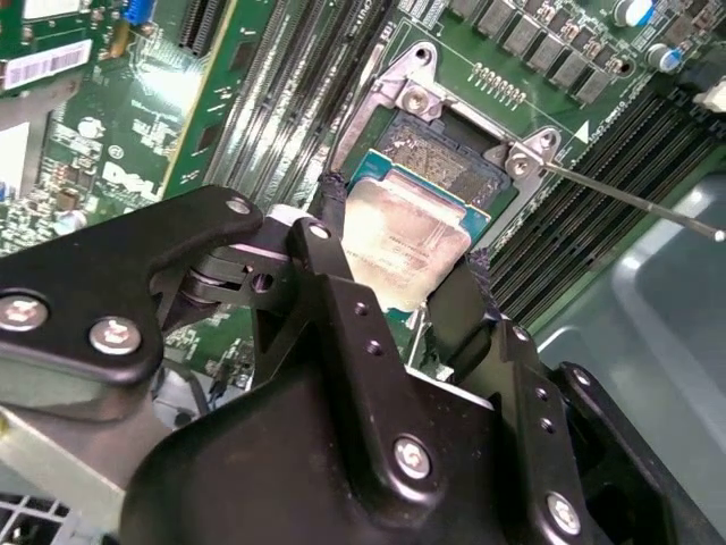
checking depth order, the point at column 707, row 313 or the point at column 72, row 220 nearer the camera? -> point at column 707, row 313
If you measured from the camera, would the point at column 414, row 210 or the point at column 376, row 124 be closer? -> point at column 414, row 210
Say the depth of the point at column 276, row 80. (in millimeters) Number only. -> 153
At what distance from the camera does the point at column 312, row 56 appear? (in millimeters) Number only. -> 149
What's the distance to the point at column 665, row 326 from the camera position? (in millimeters) Number only. -> 165
